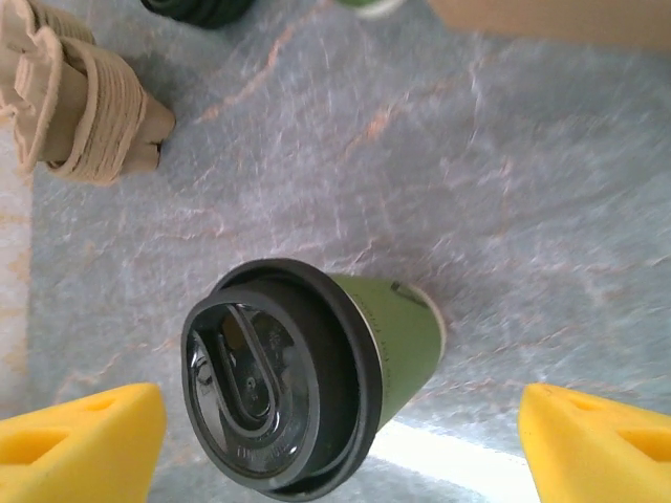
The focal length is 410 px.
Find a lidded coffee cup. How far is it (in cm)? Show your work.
Location: (281, 380)
Edge pixels: (210, 292), (381, 428)
Size in the image = √((381 − 210)² + (428 − 292)²) = 218 px
Physical size ≈ 7.6 cm
Depth = focal length × physical size ÷ size in the image = 410 × 7.6 ÷ 218 = 14.3 cm
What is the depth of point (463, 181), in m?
0.224
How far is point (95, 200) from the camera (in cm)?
45.7
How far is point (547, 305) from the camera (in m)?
0.199
